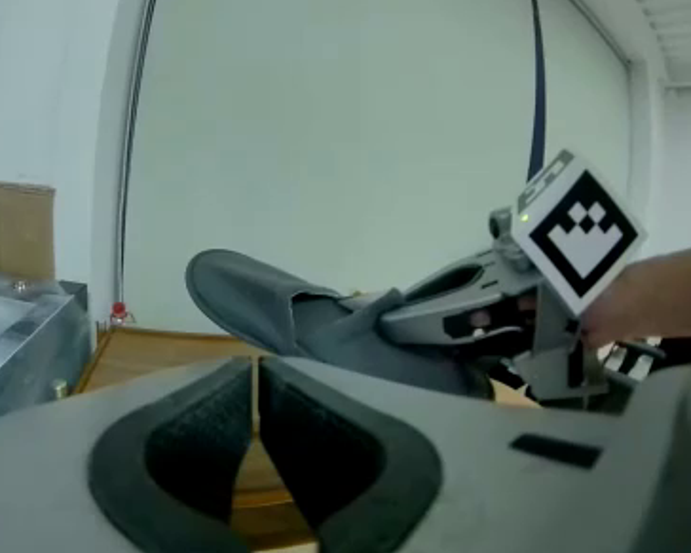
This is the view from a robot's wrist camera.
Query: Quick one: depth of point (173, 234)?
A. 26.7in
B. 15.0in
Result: A. 26.7in
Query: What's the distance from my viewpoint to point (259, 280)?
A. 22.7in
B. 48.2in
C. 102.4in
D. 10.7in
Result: D. 10.7in
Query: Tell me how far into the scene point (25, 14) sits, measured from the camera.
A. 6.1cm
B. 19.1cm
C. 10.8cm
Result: B. 19.1cm
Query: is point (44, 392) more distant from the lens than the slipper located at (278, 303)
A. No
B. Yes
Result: B. Yes
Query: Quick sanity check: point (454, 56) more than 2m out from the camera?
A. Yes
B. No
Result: B. No
